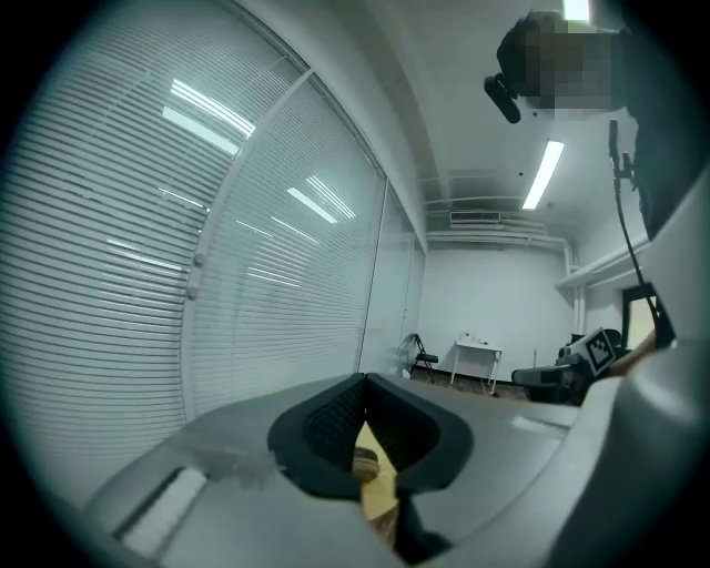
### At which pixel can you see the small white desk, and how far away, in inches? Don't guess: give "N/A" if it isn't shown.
x=479, y=345, 104.4 inches

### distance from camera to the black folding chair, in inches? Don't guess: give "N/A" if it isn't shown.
111.4 inches

